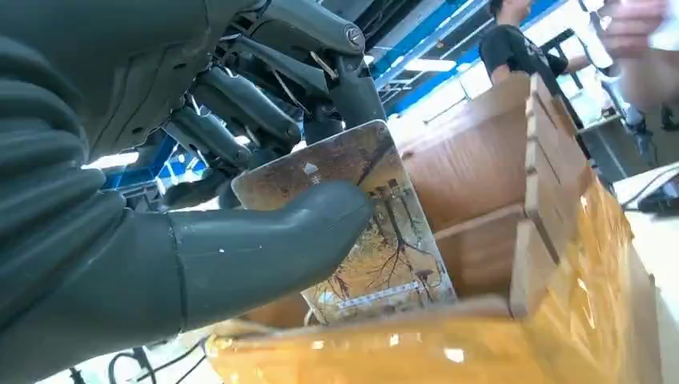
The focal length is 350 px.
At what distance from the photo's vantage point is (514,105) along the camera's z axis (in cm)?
20.6

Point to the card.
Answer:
(375, 233)

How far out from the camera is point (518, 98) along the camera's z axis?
0.20 m

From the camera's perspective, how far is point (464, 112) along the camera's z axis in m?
0.23

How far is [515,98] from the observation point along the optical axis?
8.05 inches

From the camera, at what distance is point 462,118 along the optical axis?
226 millimetres
